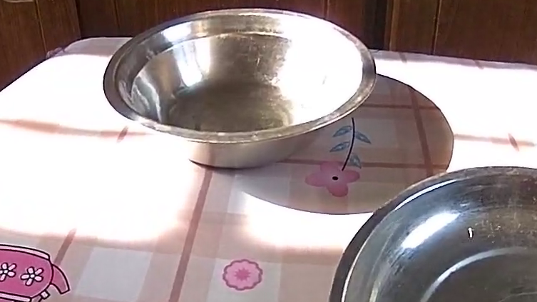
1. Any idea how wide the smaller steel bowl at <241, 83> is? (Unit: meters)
0.161 meters.
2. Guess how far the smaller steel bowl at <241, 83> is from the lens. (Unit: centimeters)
36.8 centimeters.
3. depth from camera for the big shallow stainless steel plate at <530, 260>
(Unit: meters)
0.258 meters.
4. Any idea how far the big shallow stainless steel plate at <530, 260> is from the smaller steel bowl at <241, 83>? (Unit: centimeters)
22.5 centimeters.
